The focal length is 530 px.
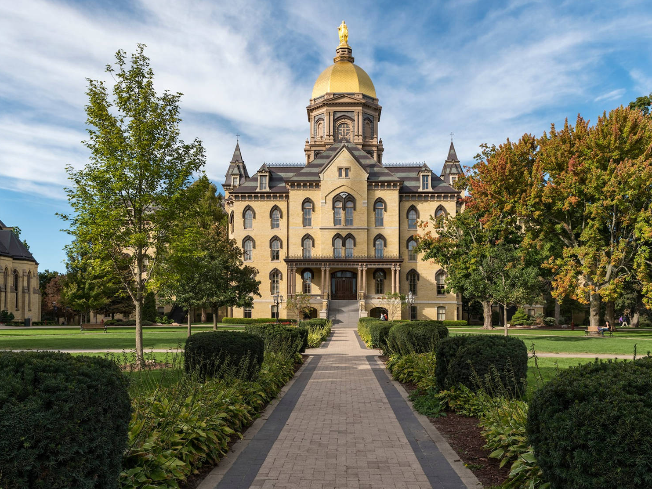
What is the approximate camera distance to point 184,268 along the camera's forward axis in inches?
623

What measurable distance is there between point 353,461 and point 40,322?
59180 millimetres

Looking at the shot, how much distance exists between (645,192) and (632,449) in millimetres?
26558

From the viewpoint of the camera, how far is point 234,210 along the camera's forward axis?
183 feet

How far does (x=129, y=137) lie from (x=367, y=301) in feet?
126

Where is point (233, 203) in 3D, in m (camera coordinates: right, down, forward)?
(-9.67, -4.36, 55.88)

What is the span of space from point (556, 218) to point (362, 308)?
22741 mm

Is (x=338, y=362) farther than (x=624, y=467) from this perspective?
Yes

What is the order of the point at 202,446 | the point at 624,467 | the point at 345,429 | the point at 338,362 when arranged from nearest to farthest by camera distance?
the point at 624,467 < the point at 202,446 < the point at 345,429 < the point at 338,362

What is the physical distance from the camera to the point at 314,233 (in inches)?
2159

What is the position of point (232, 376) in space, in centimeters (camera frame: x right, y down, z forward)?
(-170, 240, 967)

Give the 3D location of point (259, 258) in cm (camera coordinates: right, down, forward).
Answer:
(-688, 141, 5540)

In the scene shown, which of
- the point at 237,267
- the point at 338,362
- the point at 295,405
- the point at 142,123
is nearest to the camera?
the point at 295,405

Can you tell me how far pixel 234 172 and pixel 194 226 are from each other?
51.8 metres

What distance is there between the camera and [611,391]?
12.9 feet

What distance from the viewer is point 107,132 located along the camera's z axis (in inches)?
563

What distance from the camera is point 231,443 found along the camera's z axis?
7.49 metres

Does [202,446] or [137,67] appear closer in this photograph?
[202,446]

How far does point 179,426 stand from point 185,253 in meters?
9.31

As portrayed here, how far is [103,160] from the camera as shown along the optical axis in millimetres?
14428

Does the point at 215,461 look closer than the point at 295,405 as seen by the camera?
Yes

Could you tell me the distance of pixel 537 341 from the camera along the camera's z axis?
27.8 m

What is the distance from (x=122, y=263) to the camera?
15.9 m
